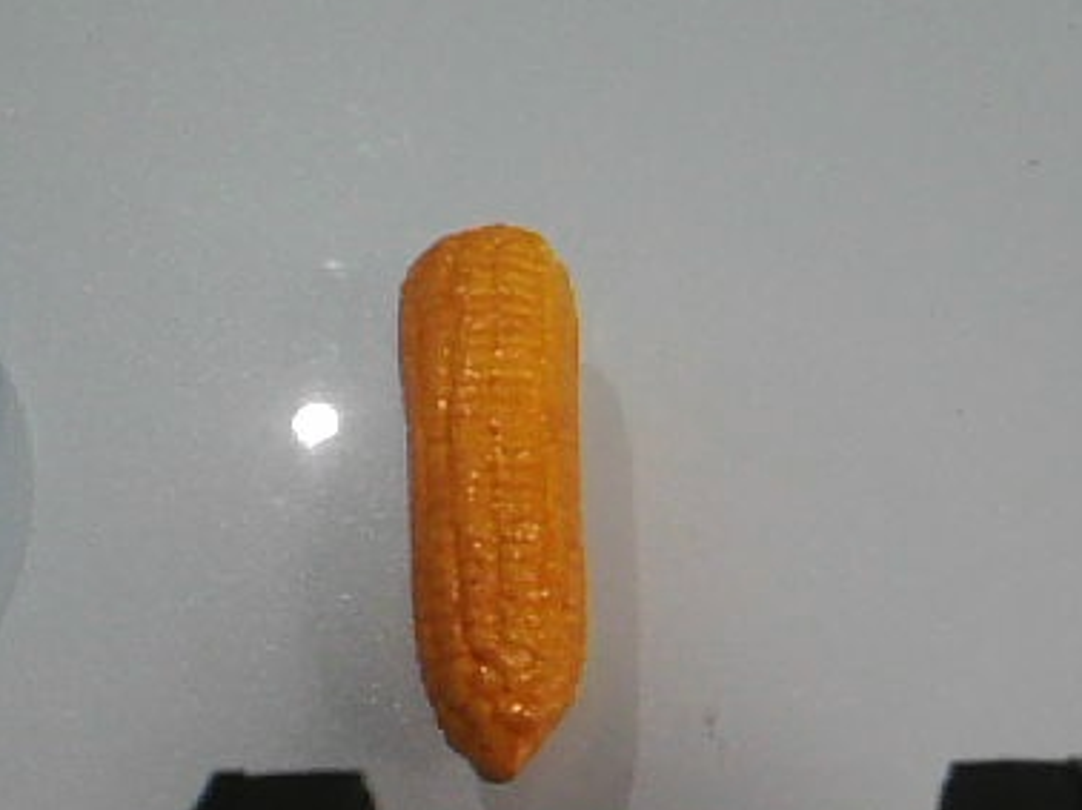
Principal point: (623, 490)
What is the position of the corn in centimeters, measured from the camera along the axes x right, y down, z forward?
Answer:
(-3.1, -3.5, 32.5)
